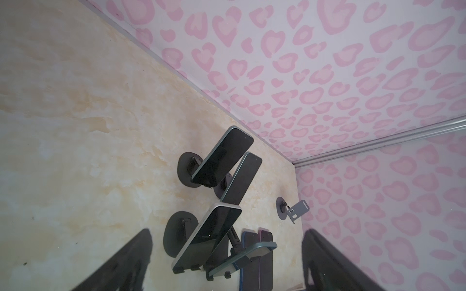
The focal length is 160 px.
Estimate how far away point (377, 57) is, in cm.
42.6
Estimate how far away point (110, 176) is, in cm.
28.6
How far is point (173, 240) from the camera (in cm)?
32.8
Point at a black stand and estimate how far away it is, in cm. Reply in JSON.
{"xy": [190, 161], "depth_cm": 41.1}
